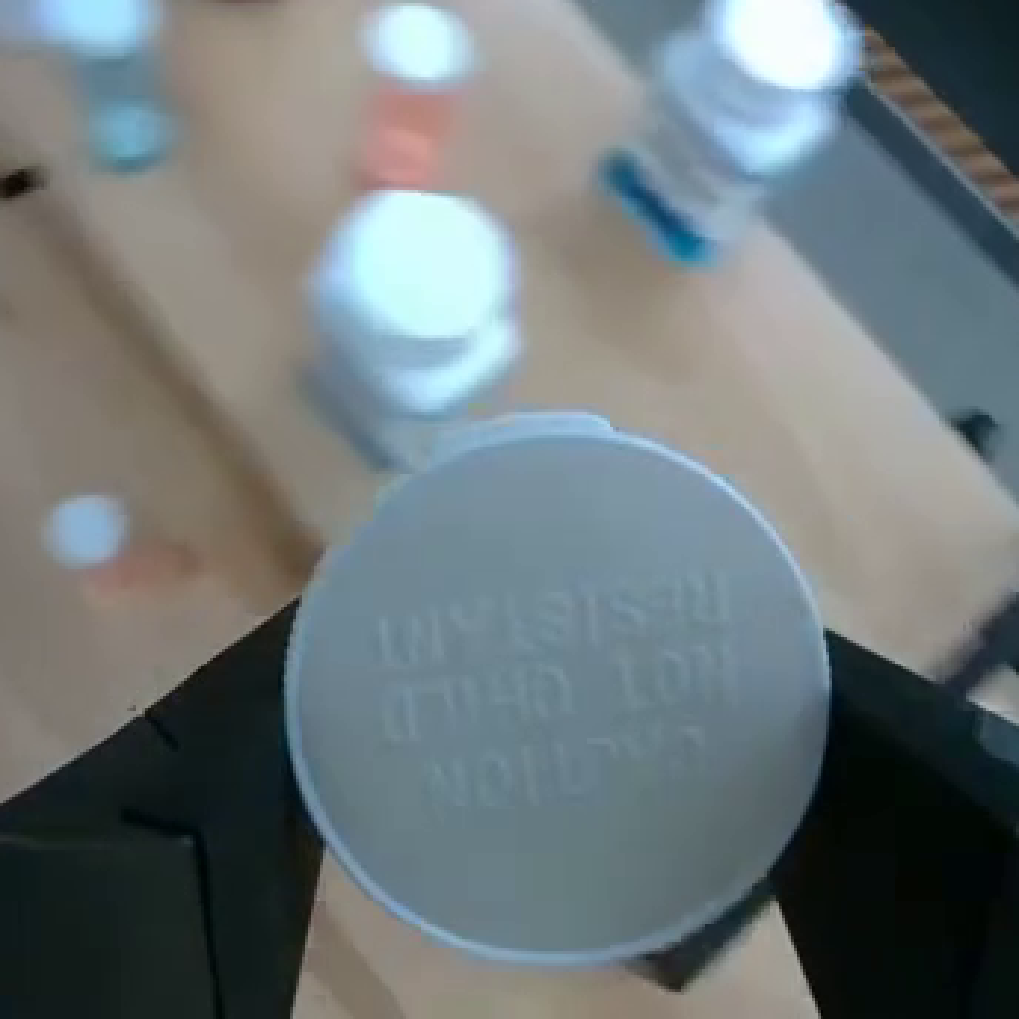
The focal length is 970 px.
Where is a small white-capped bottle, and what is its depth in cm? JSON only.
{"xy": [413, 282], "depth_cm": 22.5}
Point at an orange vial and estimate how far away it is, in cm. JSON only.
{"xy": [419, 42], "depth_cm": 27.2}
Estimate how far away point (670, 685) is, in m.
0.081
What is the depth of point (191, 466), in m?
0.439
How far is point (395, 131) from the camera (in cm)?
29.4
